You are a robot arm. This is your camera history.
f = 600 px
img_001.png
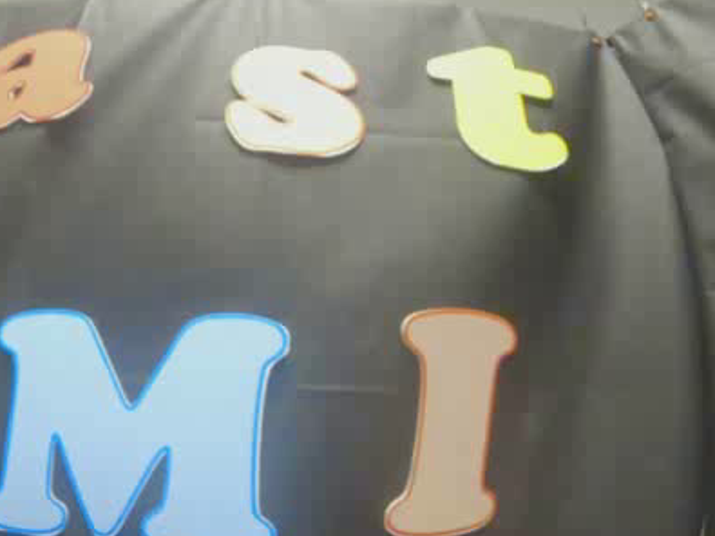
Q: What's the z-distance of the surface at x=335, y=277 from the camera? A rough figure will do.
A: 0.69 meters
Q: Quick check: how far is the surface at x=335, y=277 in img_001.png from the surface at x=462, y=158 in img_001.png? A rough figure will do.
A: 0.28 meters
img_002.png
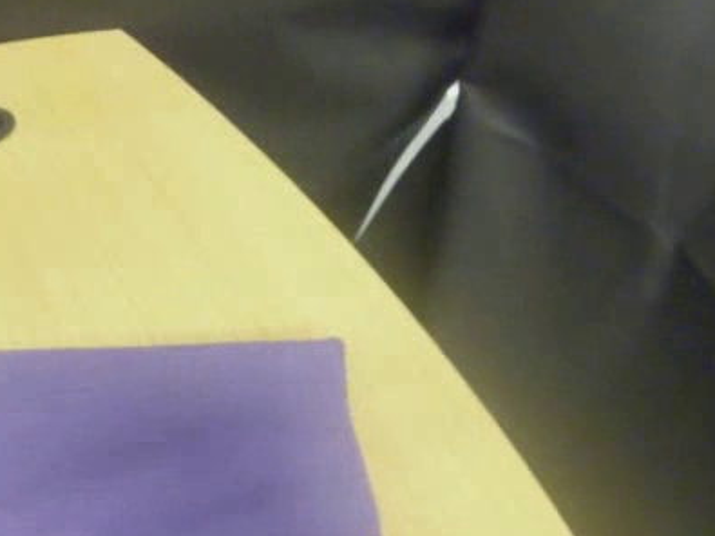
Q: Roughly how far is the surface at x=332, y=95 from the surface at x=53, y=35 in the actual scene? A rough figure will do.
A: 0.27 meters
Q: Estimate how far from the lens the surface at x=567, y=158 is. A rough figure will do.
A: 0.51 meters
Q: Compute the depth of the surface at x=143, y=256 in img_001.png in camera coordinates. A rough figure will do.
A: 0.66 meters
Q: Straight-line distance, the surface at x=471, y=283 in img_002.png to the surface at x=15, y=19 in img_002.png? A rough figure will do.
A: 0.48 meters
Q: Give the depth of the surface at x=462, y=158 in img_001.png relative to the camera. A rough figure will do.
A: 0.79 meters
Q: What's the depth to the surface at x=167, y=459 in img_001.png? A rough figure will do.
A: 0.57 meters
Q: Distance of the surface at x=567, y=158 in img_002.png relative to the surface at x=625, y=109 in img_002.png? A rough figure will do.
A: 0.09 meters
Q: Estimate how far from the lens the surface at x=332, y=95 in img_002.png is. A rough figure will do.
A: 0.55 meters
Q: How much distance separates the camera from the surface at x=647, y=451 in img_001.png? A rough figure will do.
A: 0.69 meters
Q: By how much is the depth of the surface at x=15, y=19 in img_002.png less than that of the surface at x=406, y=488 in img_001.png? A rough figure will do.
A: 0.28 meters
